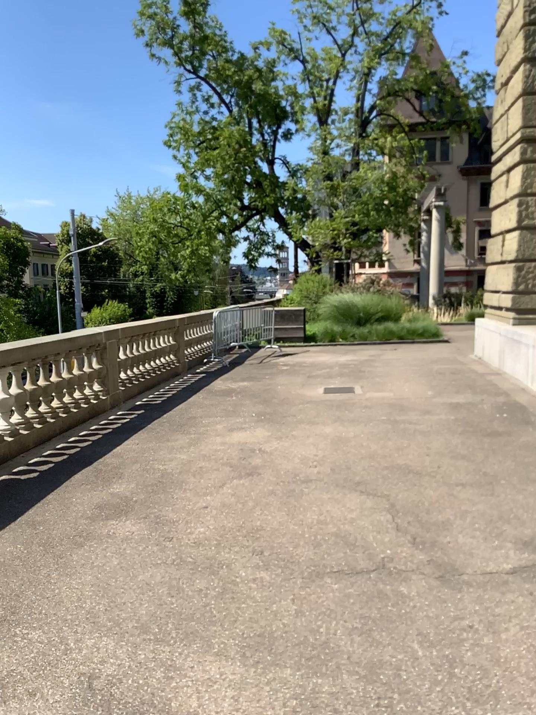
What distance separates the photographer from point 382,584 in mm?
3021

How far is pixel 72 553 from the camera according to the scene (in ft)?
11.7

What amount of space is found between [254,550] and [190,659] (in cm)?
103

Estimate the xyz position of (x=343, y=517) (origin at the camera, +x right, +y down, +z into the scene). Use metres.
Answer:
(0.50, 1.09, 3.88)

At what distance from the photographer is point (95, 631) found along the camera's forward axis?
2727mm

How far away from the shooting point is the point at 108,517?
413 centimetres

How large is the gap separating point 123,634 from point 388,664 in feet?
3.89

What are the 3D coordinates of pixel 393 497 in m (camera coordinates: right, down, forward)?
(0.89, 1.04, 4.17)

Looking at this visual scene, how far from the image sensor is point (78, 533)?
3865mm

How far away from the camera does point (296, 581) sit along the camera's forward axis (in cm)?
309

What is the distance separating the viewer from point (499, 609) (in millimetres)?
2725

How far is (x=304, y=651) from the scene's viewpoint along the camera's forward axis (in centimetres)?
248

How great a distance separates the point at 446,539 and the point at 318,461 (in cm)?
164

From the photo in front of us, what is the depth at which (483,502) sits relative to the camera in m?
4.02

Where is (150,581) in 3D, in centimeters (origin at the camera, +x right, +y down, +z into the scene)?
(-62, 124, 317)
